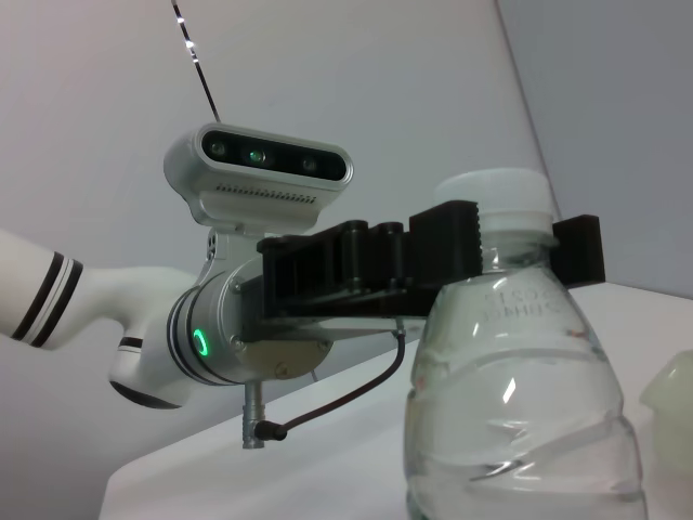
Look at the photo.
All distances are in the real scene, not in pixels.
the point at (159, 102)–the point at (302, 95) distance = 6.3 in
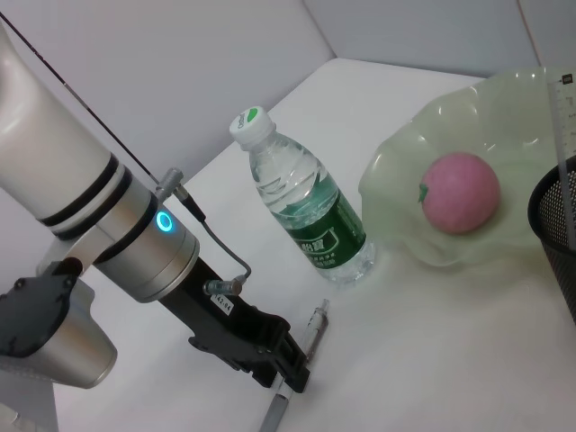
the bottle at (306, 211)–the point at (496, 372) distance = 7.1 in
